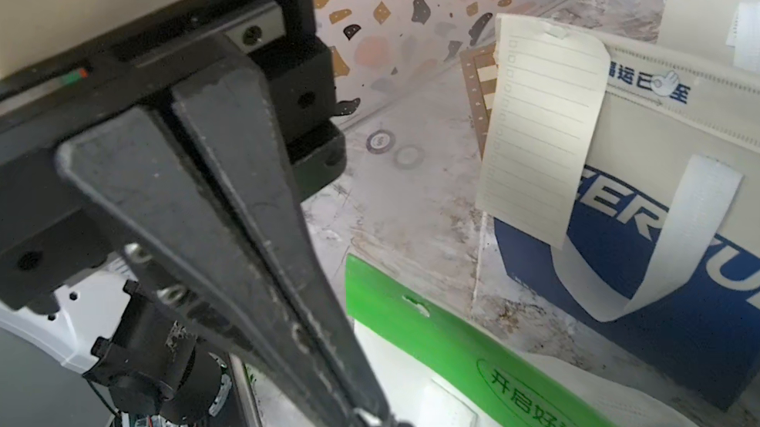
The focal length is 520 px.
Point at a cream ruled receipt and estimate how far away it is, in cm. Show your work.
Location: (553, 58)
Endpoints: (530, 234), (555, 23)
Size in the image = sqrt((555 - 530)^2 + (234 - 23)^2) = 212 px
True size ≈ 13.5 cm
Depth = focal length * true size / size in the image = 520 * 13.5 / 212 = 33.1 cm
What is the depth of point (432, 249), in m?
0.56
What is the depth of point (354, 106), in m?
0.81
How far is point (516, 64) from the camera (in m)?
0.34
